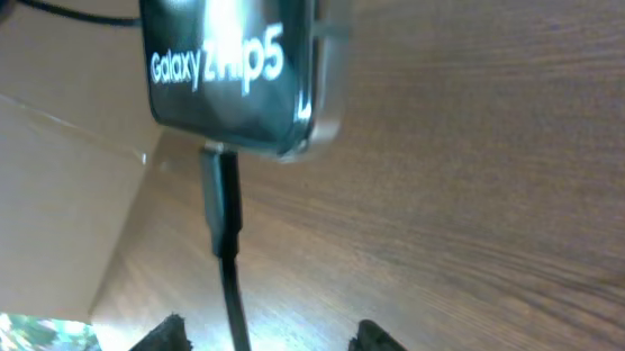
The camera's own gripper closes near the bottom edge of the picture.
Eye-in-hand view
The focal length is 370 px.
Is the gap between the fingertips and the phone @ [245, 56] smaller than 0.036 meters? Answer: no
